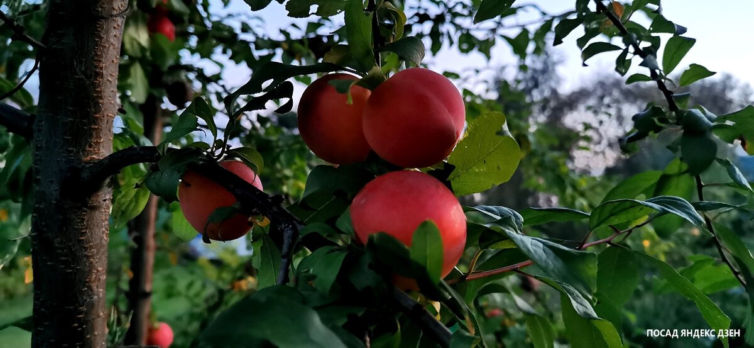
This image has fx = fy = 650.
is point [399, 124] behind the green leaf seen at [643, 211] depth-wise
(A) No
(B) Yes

(A)

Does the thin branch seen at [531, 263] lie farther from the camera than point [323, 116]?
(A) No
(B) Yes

(B)

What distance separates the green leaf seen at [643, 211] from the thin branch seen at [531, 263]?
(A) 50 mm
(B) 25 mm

(A)

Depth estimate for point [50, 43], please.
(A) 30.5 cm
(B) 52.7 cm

(A)

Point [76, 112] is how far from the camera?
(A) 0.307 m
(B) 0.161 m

(A)

